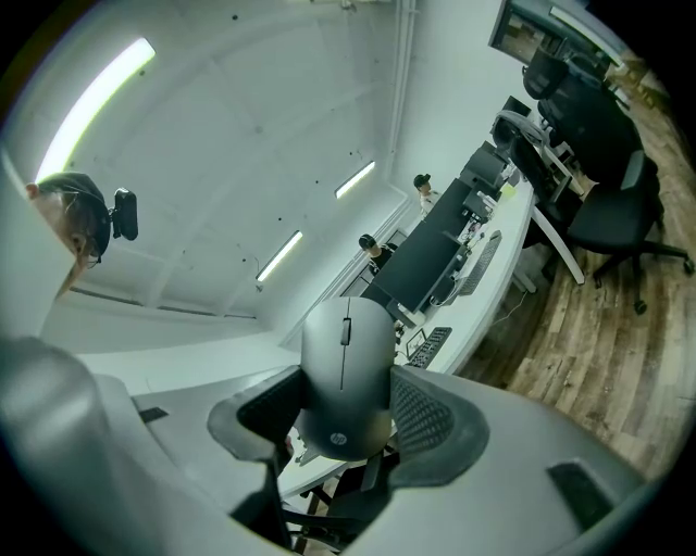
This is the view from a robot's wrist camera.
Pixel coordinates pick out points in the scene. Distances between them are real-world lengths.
Distance of pixel x=410, y=137 relative to pixel x=430, y=285?
3786 millimeters
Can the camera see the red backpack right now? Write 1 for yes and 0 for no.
0
